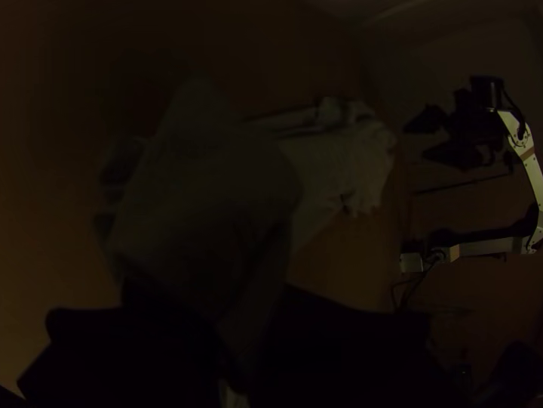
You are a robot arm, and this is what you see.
- I'd like the distance from the camera to the surface at (26, 282). Answer in inches. Number only.
= 4.1
- Would you say the surface at (443, 185) or the surface at (78, 165) is farther from the camera?
= surface at (443, 185)
- camera to the surface at (154, 58) distance pls
Answer in inches. Number only.
= 7.8
- Is the surface at (411, 267) in front of the surface at (228, 52), as seen from the camera? True or false?
= false
- Judging from the image, how far is the surface at (443, 185) from the surface at (228, 52)? Answer in inches. Number only.
= 56.4
- how about the surface at (354, 264), is it farther than 20 inches from the camera
True or false?
= false
- Not the pixel distance, the real one: how far is the surface at (354, 264) from the surface at (154, 58)? Answer in inches. Number only.
= 15.2
